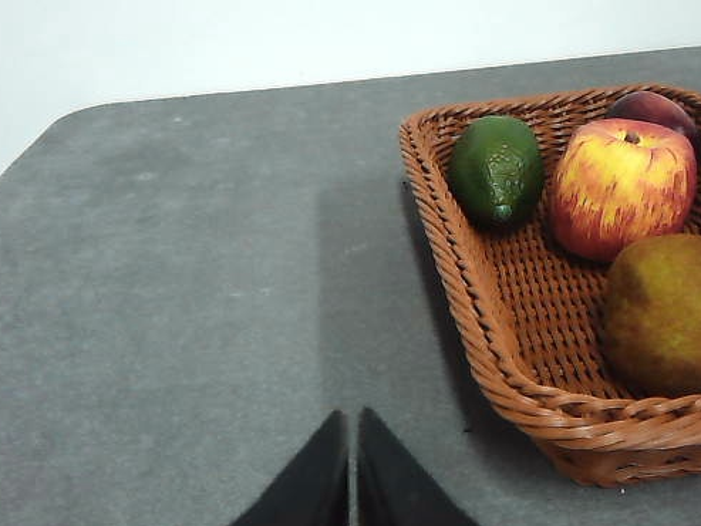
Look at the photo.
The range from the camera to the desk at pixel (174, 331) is 34.7 cm.
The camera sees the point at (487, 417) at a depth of 27.7 cm.
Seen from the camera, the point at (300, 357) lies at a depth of 32.1 cm.
